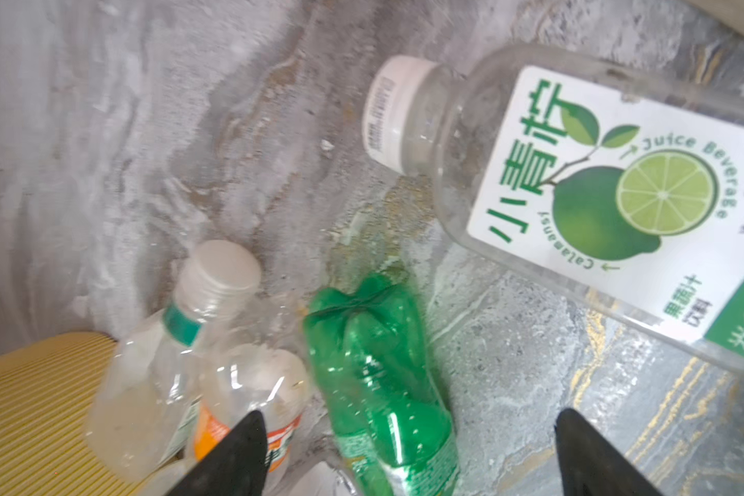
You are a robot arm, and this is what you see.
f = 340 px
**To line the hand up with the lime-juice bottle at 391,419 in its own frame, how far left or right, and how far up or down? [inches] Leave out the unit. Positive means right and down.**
-0.4, 1.9

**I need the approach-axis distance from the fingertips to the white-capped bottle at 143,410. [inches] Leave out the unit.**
3.1

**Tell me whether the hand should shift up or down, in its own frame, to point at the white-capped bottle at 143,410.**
down

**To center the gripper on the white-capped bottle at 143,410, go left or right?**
left

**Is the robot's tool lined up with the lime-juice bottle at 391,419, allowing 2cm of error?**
nope

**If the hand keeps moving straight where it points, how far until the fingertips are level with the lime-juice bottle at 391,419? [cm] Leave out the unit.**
3.9

